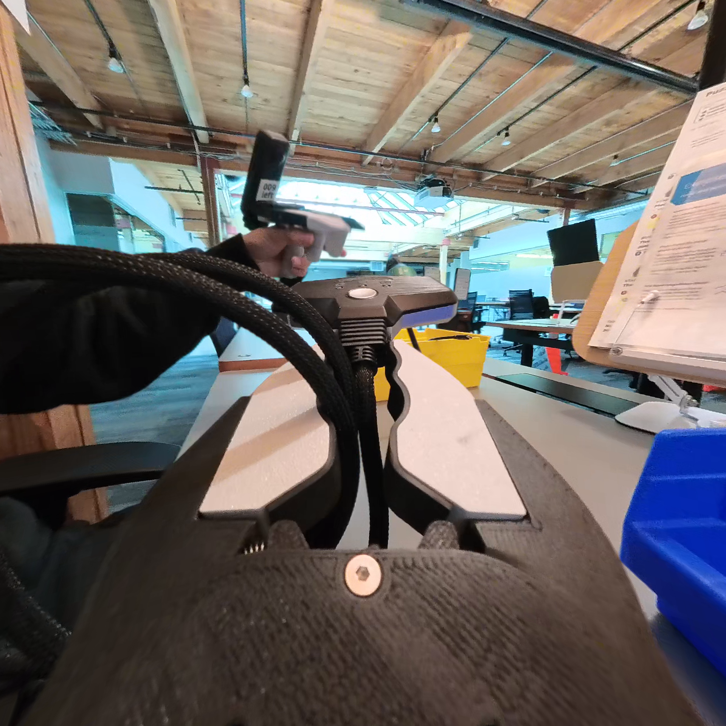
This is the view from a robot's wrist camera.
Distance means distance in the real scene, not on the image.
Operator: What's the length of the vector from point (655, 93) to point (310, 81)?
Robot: My estimate is 4.34 m.
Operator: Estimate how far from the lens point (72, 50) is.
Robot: Approximately 3.05 m.
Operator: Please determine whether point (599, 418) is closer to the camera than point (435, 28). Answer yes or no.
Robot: Yes.
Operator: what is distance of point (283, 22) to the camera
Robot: Maybe 2.83 m.
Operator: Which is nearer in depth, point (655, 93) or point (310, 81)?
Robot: Point (310, 81), it seems.
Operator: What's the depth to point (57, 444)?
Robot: That's 0.65 m.
